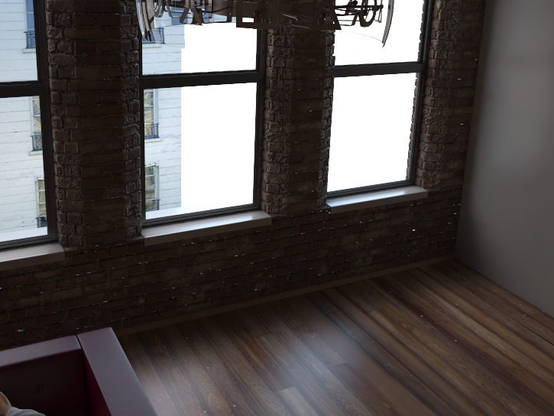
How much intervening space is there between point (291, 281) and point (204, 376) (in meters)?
1.21

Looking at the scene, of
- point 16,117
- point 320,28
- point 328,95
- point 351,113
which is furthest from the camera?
point 351,113

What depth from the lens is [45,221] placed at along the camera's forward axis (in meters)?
4.39

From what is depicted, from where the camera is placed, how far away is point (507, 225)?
5.43 meters

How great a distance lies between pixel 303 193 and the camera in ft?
16.6

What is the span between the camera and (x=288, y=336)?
15.7ft

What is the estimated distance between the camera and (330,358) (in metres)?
4.57

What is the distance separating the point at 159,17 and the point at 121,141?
98.3 inches

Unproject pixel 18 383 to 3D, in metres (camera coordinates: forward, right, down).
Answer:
(3.40, -1.25, 0.84)

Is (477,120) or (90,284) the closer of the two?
(90,284)

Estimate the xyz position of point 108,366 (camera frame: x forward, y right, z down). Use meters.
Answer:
(3.39, -0.82, 0.76)

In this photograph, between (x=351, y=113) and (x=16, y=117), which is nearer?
(x=16, y=117)

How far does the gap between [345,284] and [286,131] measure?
143 cm

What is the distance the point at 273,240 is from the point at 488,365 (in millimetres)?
1708

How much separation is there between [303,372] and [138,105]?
6.56ft

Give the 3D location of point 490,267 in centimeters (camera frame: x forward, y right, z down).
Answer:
(568, 178, 49)

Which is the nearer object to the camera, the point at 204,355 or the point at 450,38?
the point at 204,355

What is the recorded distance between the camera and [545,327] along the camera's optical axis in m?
5.03

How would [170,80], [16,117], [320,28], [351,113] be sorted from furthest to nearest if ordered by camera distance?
[351,113] → [170,80] → [16,117] → [320,28]

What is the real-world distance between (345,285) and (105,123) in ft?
7.83

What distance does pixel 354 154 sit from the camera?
5.37m

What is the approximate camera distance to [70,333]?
4.56 meters

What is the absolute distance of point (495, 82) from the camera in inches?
208
